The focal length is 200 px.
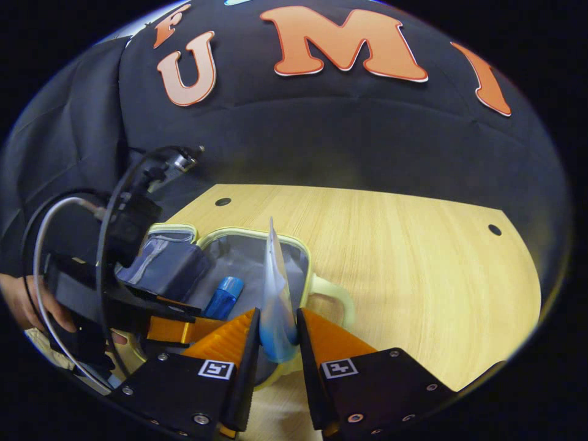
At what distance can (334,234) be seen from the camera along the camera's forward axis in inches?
16.73

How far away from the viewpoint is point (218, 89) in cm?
40.6

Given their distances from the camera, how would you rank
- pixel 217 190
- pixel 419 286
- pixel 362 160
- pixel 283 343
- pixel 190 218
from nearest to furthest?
pixel 283 343 → pixel 419 286 → pixel 362 160 → pixel 190 218 → pixel 217 190

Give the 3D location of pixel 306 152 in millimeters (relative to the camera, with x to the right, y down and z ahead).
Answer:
(37, -213, 513)

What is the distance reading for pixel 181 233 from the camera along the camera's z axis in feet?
1.241

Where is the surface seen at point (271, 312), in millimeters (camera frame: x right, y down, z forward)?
(-13, 66, 111)

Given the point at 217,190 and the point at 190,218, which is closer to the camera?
the point at 190,218

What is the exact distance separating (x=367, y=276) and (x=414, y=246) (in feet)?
0.487

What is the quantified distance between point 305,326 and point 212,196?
0.651 m

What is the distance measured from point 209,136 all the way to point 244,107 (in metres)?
0.171

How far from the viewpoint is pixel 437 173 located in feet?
1.380

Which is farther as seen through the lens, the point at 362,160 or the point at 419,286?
the point at 362,160

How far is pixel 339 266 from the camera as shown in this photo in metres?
0.344

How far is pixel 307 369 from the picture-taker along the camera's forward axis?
0.067 m

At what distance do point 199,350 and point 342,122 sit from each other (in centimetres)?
52.0

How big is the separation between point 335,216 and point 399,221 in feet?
0.536

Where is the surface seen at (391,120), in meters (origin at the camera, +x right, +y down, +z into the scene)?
(0.239, -0.268, 0.370)

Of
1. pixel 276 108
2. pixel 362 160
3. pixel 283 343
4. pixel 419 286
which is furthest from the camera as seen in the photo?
pixel 362 160

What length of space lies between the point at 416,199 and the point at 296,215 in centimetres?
37.4

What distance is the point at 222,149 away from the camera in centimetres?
56.7

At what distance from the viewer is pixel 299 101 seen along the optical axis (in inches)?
15.76

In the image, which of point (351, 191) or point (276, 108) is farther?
point (351, 191)

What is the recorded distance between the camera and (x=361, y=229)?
1.412 feet
